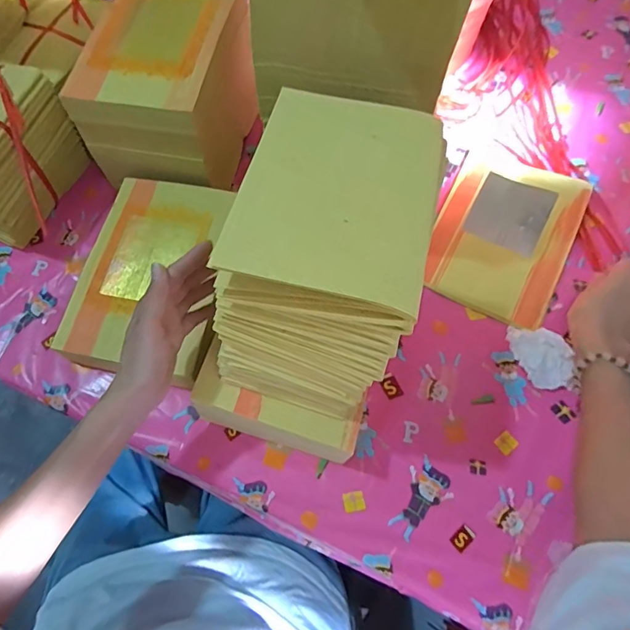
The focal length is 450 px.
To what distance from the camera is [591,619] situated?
29.5 centimetres

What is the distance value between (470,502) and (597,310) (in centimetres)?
22.9

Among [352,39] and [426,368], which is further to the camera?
[426,368]

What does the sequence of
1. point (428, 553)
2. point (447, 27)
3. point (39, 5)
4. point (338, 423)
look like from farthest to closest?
point (39, 5)
point (428, 553)
point (338, 423)
point (447, 27)

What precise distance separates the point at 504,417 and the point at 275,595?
33.1 centimetres

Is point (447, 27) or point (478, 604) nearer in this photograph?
point (447, 27)

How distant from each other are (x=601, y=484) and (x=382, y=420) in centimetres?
19.7

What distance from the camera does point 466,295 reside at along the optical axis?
56.8cm

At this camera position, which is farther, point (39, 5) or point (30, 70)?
point (39, 5)

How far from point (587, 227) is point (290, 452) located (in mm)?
465

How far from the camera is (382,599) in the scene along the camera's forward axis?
96.9 centimetres

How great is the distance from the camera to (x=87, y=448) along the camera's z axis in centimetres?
34.4

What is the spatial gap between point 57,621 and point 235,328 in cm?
47.1

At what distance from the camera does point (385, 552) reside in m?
0.47

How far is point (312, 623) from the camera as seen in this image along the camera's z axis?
1.765ft

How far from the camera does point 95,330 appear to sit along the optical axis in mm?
471

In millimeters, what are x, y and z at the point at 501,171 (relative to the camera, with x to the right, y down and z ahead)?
(251, -200, 631)

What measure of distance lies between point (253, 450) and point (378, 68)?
38.8 cm

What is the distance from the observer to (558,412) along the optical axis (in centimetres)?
52.4

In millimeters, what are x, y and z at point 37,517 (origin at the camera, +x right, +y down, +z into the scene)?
(-213, 154, 334)

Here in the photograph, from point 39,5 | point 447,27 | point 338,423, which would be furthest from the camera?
point 39,5

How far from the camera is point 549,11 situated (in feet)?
2.44

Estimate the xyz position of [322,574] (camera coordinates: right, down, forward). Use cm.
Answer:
(0.5, 32.1, 59.1)
